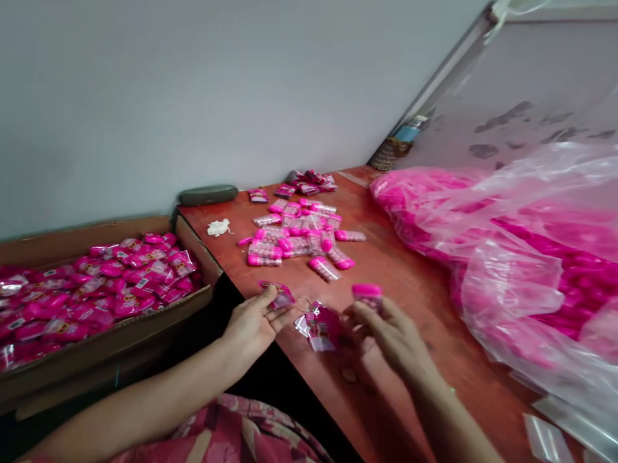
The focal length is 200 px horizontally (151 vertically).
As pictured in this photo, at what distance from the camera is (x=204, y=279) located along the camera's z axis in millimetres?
427

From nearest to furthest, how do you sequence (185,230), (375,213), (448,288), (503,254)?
1. (185,230)
2. (503,254)
3. (448,288)
4. (375,213)

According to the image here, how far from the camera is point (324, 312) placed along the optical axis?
1.246 feet

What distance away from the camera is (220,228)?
43.5 centimetres

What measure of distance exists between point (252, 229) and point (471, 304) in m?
0.453

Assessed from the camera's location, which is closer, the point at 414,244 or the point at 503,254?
the point at 503,254

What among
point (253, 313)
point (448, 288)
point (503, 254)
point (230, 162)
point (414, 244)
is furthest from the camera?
point (230, 162)

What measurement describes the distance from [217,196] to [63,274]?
1.449 feet

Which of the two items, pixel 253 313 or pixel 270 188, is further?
pixel 270 188

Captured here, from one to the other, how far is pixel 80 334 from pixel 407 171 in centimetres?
101.2

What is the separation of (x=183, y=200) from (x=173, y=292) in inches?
11.68

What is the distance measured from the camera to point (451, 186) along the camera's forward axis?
68.9 cm

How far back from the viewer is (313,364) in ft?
1.032

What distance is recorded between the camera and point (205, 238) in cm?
42.0

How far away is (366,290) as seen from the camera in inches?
13.62

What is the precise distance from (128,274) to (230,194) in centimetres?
34.9

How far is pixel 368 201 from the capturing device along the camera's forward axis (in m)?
0.743

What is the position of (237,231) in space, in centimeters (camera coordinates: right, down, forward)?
(-17.3, 0.1, 46.1)

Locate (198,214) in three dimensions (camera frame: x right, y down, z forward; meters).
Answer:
(-0.285, -0.061, 0.465)

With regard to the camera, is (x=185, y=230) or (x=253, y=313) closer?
(x=253, y=313)

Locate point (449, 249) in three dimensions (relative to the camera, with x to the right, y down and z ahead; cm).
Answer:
(29.2, 5.3, 54.7)

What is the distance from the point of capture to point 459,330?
46.4 cm

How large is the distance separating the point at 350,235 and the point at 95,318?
604 mm
